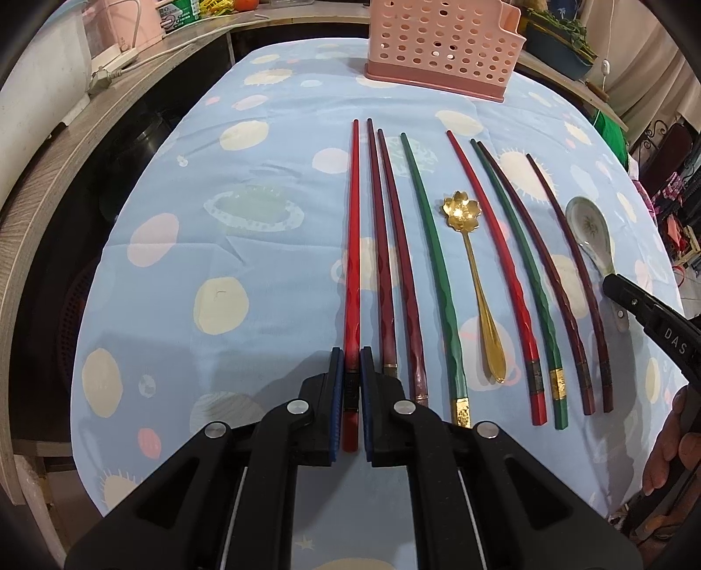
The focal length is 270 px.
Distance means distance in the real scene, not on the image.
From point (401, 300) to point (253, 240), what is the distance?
0.093 meters

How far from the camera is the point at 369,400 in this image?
86mm

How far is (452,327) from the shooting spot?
0.442 feet

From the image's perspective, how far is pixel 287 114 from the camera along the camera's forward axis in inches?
8.23

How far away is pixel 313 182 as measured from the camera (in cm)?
17.2

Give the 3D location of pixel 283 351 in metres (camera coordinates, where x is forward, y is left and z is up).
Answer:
(0.128, 0.034, -0.033)

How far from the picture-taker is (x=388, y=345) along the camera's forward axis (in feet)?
0.425

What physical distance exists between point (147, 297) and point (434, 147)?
24.0 cm

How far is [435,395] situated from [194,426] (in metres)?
0.126

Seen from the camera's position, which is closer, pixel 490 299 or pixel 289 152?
pixel 490 299

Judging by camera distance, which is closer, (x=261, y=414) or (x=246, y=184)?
(x=261, y=414)

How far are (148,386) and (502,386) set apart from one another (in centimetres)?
19.9

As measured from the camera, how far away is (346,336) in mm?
132

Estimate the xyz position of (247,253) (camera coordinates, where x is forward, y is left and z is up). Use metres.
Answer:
(0.149, 0.061, 0.018)

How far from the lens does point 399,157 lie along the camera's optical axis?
0.187 meters

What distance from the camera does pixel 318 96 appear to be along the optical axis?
22.4 cm

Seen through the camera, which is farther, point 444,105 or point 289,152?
point 444,105

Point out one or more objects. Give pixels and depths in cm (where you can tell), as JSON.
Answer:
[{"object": "gold flower-bowled spoon", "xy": [473, 281], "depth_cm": 14.8}, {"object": "green chopstick", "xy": [440, 269], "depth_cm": 14.7}, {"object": "bright red chopstick", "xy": [353, 246], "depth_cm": 15.3}, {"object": "pink perforated utensil basket", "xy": [443, 44]}, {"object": "blue spotted tablecloth", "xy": [263, 272], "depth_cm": 14.5}]
